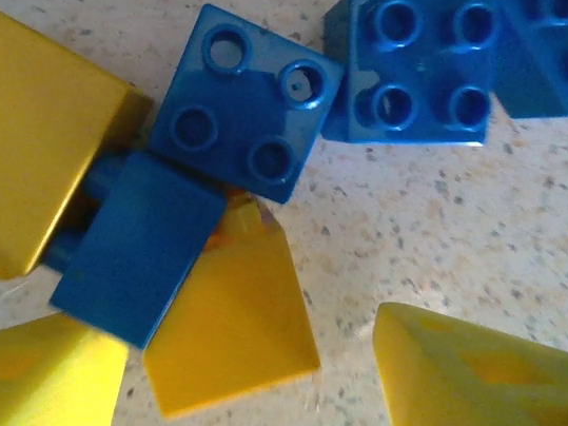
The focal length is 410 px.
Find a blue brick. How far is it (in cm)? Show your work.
Position in the image: (248, 101)
Edge pixels: (213, 178), (276, 35)
Apparent size = √((276 − 213)² + (178 − 35)²) = 156 px
Actual size ≈ 3.1 cm
Distance = focal length × actual size / apparent size = 410 × 3.1 / 156 = 8.1 cm
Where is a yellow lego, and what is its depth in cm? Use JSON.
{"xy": [11, 114], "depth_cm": 6.7}
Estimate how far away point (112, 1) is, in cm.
9.6
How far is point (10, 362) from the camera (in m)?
0.070
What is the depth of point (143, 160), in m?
0.071
